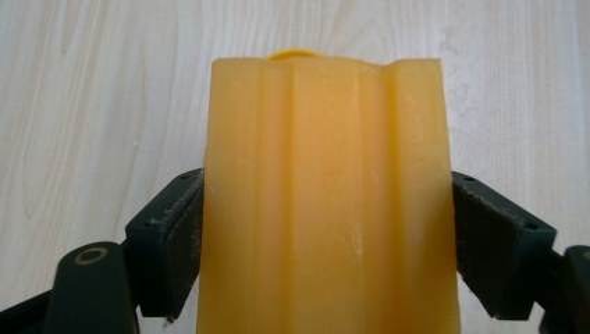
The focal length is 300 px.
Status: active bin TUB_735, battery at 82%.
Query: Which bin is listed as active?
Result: TUB_735
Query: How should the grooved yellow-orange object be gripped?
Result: By its two sides, gently and evenly.
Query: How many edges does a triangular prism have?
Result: A triangular prism has nine edges.
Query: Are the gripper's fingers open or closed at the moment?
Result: They are open, with the yellow-orange object between them.
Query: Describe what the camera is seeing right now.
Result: A yellow-orange block-like object with grooves running along its surface stands out in the middle of the view, with a black gripper finger on each side of it. Behind it is a pale surface with a wood-grain pattern. A small rounded yellow edge peeks out from behind the top of the object.
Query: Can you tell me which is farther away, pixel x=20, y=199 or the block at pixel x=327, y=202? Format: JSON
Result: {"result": "pixel x=20, y=199"}
